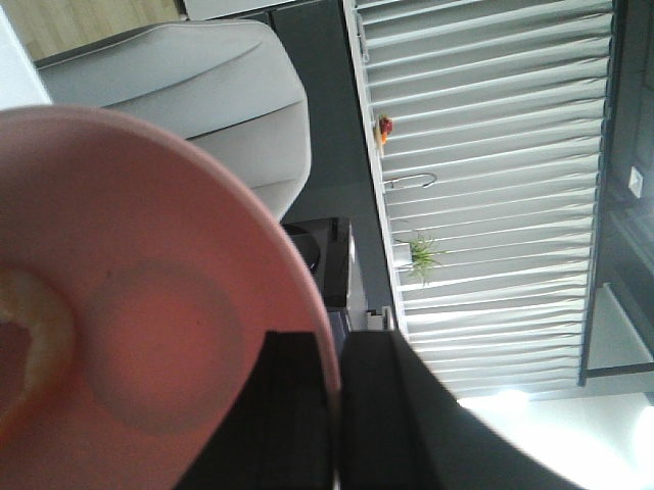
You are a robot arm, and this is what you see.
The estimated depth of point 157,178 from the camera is 5.6 inches.
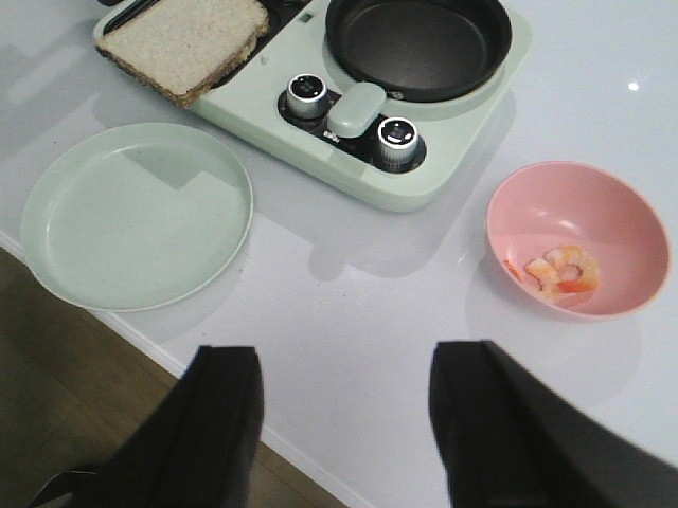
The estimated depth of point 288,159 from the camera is 17.4 inches.
